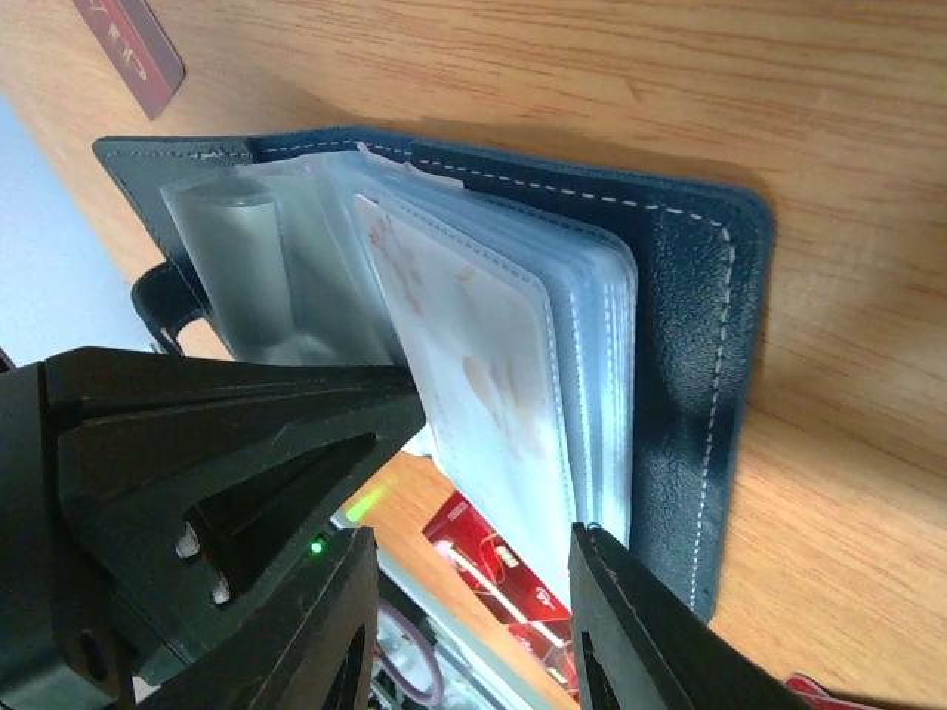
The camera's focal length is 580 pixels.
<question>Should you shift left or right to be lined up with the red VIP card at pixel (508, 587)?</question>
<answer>right</answer>
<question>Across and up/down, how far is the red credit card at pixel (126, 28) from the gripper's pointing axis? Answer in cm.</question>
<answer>9.8 cm to the left, 8.3 cm up</answer>
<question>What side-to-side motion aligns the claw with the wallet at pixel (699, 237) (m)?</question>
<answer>0.027 m to the right</answer>
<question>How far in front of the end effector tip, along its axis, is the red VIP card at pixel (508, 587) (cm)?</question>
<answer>8.5 cm</answer>
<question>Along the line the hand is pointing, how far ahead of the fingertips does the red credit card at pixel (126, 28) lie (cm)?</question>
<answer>11.4 cm</answer>
